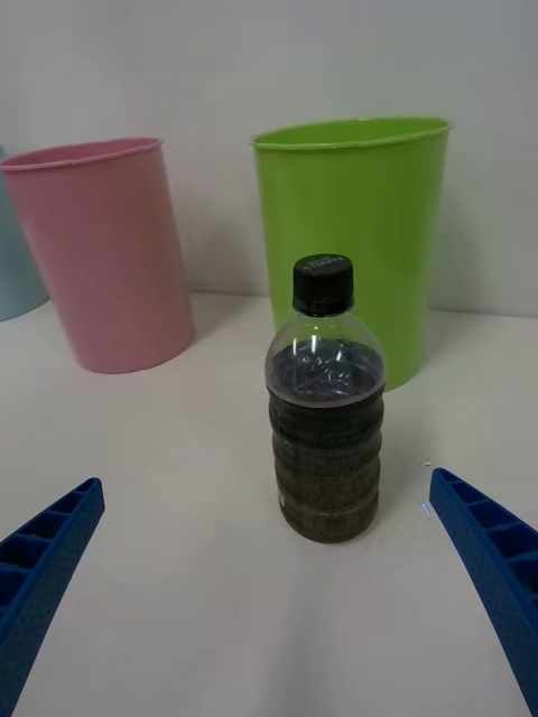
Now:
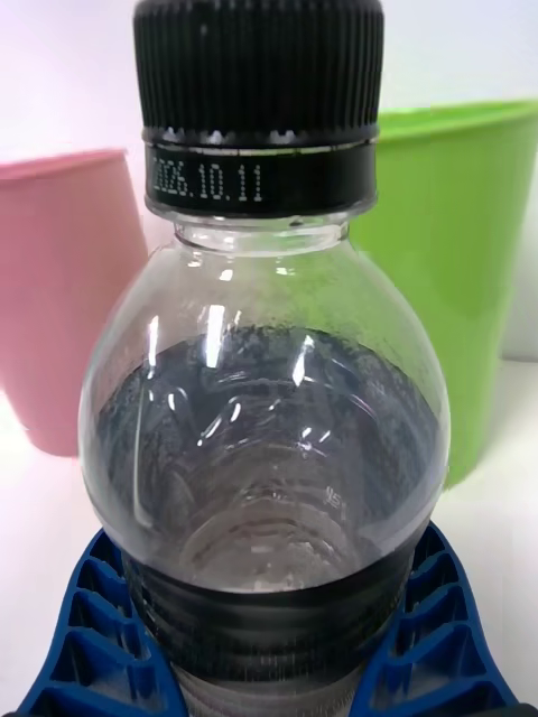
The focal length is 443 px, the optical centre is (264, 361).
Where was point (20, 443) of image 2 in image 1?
[64, 363]
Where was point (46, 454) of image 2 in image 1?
[87, 370]
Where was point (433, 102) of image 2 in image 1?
[391, 107]
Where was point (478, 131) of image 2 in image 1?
[397, 140]
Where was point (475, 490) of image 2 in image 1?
[406, 390]
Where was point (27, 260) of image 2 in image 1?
[90, 215]
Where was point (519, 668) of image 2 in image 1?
[415, 476]
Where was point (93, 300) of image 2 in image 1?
[134, 248]
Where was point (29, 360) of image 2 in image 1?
[84, 291]
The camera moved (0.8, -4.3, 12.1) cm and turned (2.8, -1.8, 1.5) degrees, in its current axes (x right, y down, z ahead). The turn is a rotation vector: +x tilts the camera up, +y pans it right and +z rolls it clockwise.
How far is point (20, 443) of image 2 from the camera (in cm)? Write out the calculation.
Same point in image 1: (64, 363)
Lens distortion: small
Corrected for the turn = (64, 363) rotated by (-2.8, 1.8, -1.5) degrees = (81, 389)
Parallax in x = 81 - 20 = 61 px
Pixels from centre = 81 - 264 = -183 px
Depth = (focal length * move right - pixels from centre * move ahead) / parallax = (443 * 0.8 - (-183) * 12.1) / 61 = (354.4 - (-2214.3)) / 61 = 2568.7 / 61 = 42.1 cm
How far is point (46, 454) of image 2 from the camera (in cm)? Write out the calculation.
Same point in image 1: (87, 370)
Lens distortion: small
Corrected for the turn = (87, 370) rotated by (-2.8, 1.8, -1.5) degrees = (103, 396)
Parallax in y = 396 - 454 = -58 px
Pixels from centre = 396 - 361 = 35 px
Depth = (focal length * move down - pixels from centre * move ahead) / parallax = (443 * (-4.3) - 35 * 12.1) / (-58) = (-1904.9 - 423.5) / (-58) = -2328.4 / (-58) = 40.1 cm
